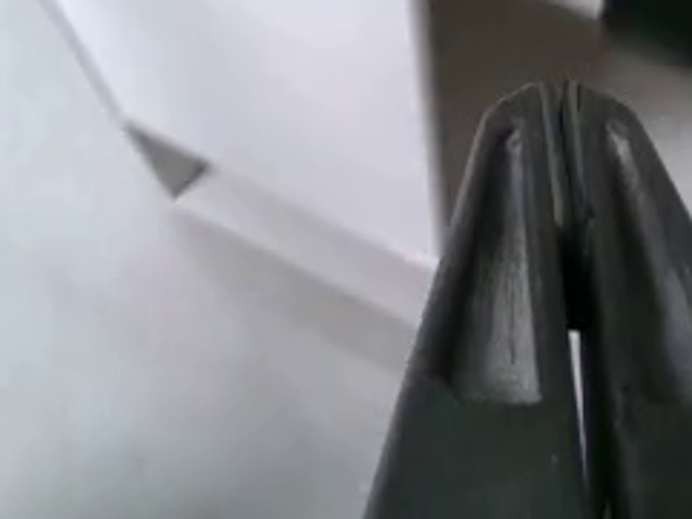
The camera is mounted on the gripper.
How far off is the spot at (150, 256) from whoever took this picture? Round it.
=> 86 cm
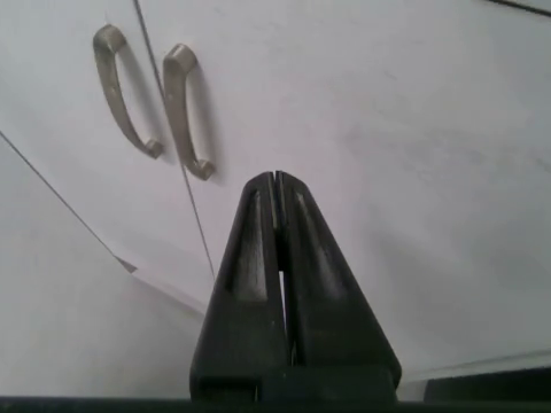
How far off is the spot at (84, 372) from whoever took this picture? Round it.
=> 82 cm
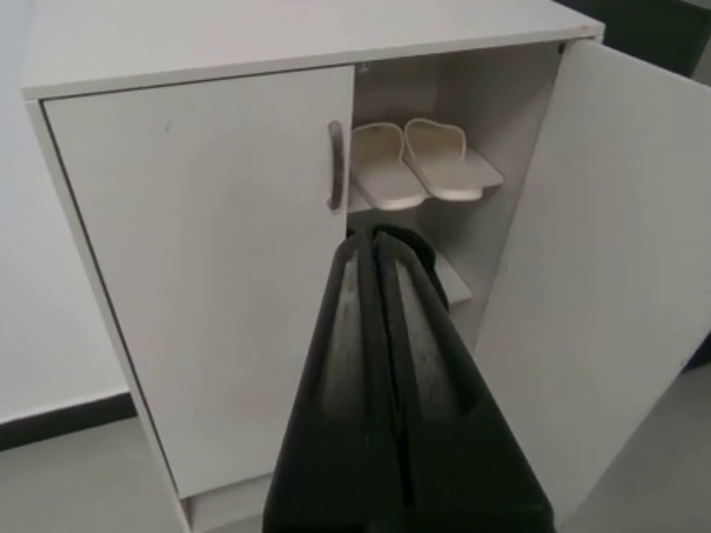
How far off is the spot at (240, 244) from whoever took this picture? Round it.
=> 54 cm
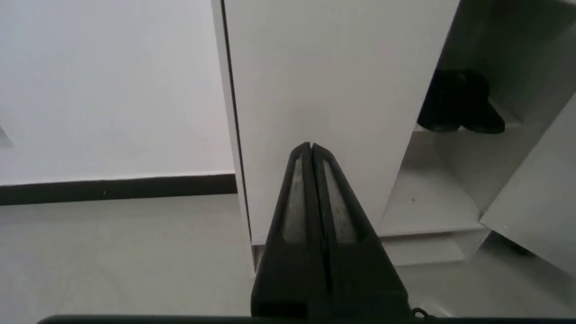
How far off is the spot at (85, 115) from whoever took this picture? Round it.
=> 69 cm
